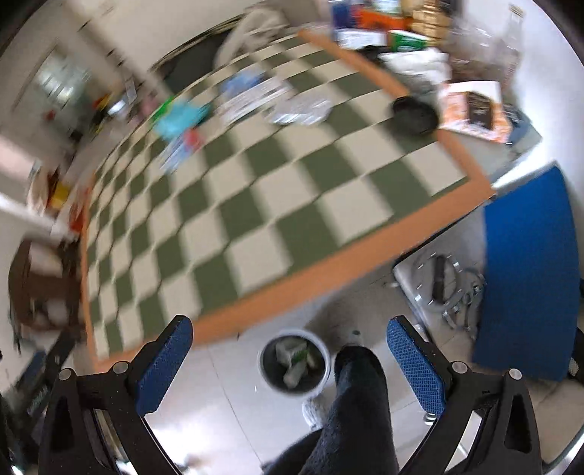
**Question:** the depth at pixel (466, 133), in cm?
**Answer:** About 28.8 cm.

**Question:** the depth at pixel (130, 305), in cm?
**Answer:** About 35.5 cm.

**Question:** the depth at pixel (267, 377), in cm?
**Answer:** About 69.7 cm.

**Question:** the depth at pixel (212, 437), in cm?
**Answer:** About 87.7 cm.

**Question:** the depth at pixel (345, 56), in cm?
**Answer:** About 42.2 cm.

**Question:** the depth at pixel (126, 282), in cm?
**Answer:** About 37.3 cm.

